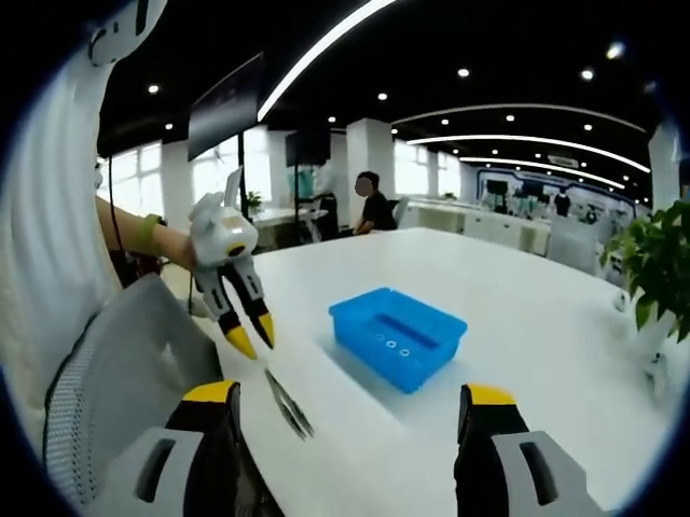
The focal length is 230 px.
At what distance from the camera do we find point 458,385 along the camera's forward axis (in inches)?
9.33

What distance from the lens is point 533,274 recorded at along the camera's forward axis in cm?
57.0

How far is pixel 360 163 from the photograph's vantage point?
3.855 metres

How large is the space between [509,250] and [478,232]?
1867 mm

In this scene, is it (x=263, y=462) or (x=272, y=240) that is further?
(x=272, y=240)

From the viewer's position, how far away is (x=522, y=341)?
291mm

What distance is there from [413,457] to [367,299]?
0.251 metres

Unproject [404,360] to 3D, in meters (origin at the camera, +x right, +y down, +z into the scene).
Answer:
(0.059, 0.088, 0.220)

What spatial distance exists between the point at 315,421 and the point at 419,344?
0.188 meters

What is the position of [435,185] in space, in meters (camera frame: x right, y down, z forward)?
(2.215, -2.311, 5.202)

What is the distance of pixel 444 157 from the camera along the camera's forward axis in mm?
5031

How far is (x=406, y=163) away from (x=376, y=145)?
1484mm

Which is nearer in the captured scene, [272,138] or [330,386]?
[330,386]

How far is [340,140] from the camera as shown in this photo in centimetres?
426.0

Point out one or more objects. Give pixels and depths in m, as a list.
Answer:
- container (398, 337): 0.334 m
- tweezers (288, 405): 0.220 m

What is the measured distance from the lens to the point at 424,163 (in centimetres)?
510.0

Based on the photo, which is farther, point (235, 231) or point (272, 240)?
point (272, 240)

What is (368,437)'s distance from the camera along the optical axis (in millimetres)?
183
